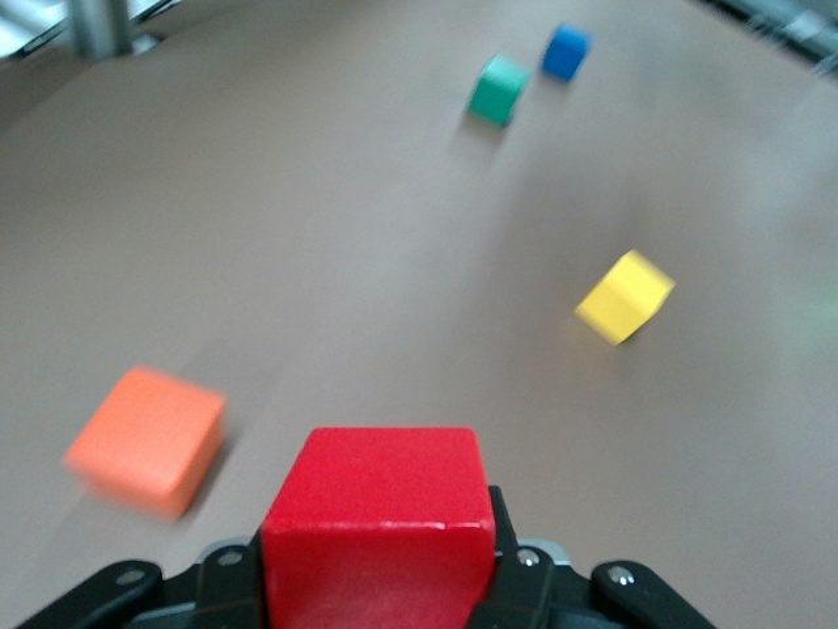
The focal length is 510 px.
If things can only be pushed rightward in the camera's view, which of the block at <376, 530> or the blue cube at <568, 46> should be pushed to widen the gap between them?

the blue cube

If this picture were rotated 90 degrees counterclockwise, which of the blue cube at <568, 46> or the block at <376, 530> would be further left?

the blue cube

Which of the blue cube at <568, 46> or the block at <376, 530> could the wrist camera touch with a shorter straight move?

the block

